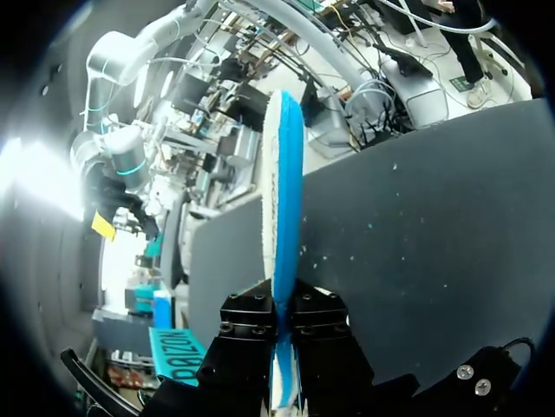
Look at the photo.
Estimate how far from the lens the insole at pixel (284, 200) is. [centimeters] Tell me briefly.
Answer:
6.8 centimetres, roughly.
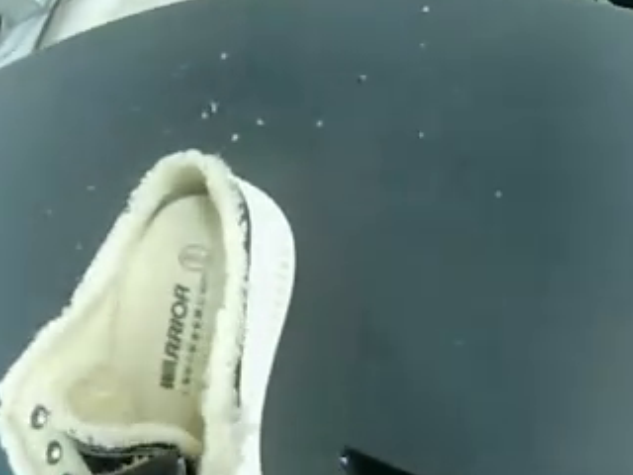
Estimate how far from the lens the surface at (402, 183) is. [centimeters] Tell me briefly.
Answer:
20.1 centimetres, roughly.
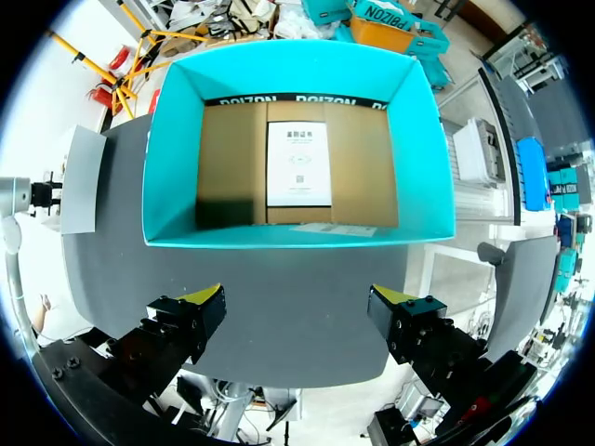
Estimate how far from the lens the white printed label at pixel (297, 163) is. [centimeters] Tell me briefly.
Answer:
34.5 centimetres, roughly.
